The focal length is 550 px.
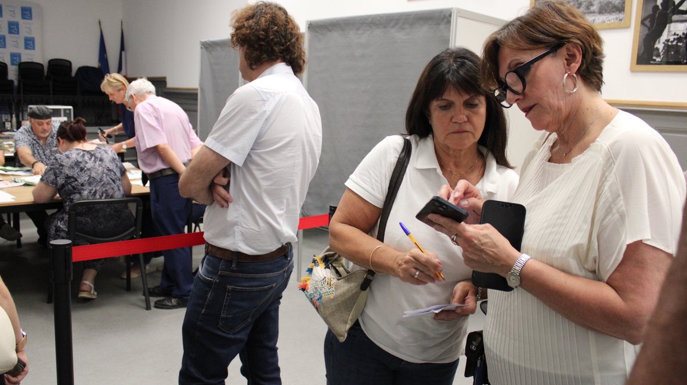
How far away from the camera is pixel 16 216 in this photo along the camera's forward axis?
532cm

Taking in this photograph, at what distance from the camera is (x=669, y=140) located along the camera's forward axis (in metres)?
3.84

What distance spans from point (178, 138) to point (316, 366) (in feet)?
6.16

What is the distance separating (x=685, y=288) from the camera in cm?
37

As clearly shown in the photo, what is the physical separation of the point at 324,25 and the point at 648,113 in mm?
2480

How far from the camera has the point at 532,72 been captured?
1.16 metres

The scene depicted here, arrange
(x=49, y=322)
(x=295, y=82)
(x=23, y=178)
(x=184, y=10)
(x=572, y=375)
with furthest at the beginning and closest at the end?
(x=184, y=10), (x=23, y=178), (x=49, y=322), (x=295, y=82), (x=572, y=375)

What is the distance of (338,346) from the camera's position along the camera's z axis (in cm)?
155

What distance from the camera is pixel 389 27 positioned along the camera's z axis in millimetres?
3909

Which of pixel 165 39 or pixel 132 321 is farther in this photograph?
pixel 165 39

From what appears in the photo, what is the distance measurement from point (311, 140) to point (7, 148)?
507 centimetres

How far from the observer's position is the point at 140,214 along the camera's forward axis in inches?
154

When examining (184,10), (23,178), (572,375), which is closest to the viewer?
(572,375)

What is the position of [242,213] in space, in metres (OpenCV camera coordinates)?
(-0.33, 0.07, 1.83)

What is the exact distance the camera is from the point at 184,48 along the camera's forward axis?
31.8 feet

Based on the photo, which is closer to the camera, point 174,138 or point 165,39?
point 174,138

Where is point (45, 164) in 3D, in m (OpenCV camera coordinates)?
(-2.74, -0.26, 5.07)

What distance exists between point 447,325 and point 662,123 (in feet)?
10.5

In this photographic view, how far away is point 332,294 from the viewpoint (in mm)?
1535

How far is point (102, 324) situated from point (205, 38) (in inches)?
258

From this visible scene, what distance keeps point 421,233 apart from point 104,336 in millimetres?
2674

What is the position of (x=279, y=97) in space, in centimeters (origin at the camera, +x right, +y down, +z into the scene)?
(-21, -32, 182)

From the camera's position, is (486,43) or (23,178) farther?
(23,178)
